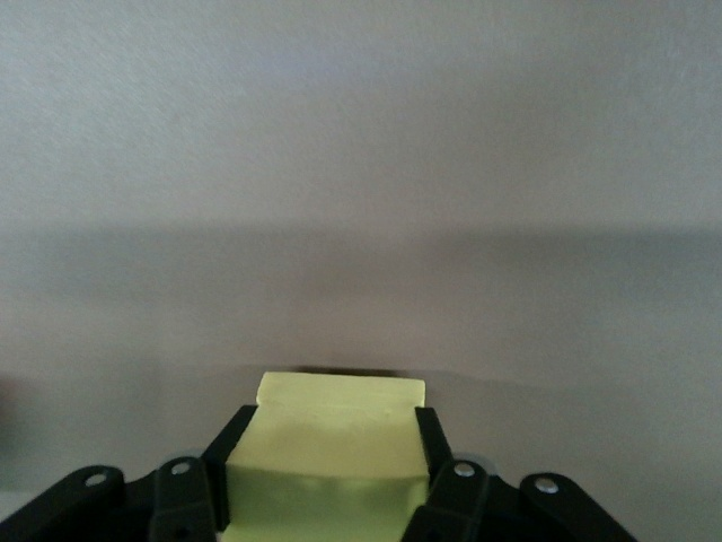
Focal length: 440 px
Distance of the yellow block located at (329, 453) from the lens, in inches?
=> approx. 4.8 inches
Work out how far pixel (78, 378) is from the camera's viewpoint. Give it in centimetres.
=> approx. 18.8 centimetres
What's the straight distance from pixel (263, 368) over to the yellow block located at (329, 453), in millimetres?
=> approx. 72 millimetres
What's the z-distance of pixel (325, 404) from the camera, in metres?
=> approx. 0.145 metres
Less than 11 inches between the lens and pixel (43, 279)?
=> yes
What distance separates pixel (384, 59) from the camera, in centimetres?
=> approx. 15.7 centimetres
